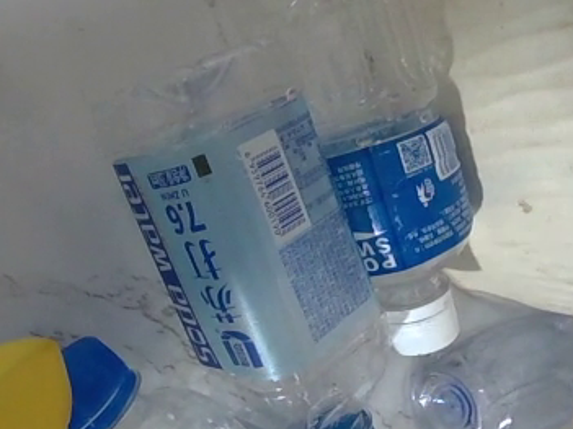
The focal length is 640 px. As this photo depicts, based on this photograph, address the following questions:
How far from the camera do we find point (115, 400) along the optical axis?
0.18 m

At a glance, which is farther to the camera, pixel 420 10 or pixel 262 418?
pixel 420 10

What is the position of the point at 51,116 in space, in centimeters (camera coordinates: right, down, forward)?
(-7.5, -3.2, 20.7)

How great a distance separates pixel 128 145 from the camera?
221 millimetres

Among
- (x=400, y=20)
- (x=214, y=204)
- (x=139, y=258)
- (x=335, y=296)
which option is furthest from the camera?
(x=400, y=20)

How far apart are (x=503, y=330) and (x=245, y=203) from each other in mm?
182

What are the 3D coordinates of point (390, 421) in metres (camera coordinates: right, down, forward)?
(0.049, 0.096, 0.300)

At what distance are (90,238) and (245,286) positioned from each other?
0.06 meters

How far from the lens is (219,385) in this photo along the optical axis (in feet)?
0.73

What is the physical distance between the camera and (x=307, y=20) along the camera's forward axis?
260 millimetres

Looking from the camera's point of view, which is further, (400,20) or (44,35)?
(400,20)

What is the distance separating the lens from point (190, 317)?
0.21 metres

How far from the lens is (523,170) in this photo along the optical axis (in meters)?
0.24

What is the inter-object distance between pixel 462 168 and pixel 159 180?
5.11 inches

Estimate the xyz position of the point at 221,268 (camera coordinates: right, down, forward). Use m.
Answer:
(-0.019, 0.015, 0.188)

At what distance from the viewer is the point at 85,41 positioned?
0.702 ft

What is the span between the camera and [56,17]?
208 millimetres

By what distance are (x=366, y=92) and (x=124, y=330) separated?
0.393ft

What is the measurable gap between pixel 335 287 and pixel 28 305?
95 millimetres

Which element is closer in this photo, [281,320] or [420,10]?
[281,320]

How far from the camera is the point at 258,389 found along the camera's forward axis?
0.668 feet

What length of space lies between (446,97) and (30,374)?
0.21m

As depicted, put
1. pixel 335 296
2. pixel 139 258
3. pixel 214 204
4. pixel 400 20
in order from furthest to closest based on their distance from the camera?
pixel 400 20
pixel 139 258
pixel 335 296
pixel 214 204
